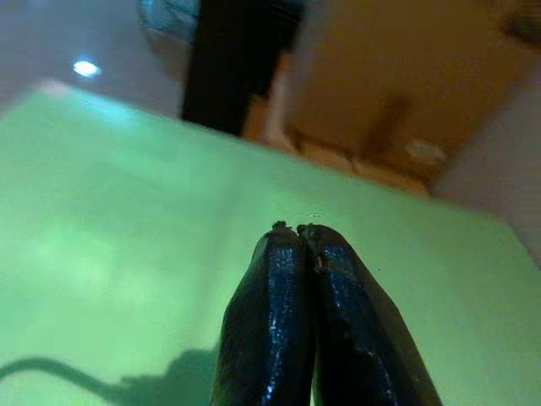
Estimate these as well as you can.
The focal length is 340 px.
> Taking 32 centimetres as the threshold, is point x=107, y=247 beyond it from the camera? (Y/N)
N
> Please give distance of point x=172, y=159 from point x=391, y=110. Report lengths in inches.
15.4 inches
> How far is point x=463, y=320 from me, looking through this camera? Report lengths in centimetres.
30.3 centimetres
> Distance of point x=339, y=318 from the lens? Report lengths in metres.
0.061 metres
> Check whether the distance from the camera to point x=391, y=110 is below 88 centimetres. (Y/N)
Y
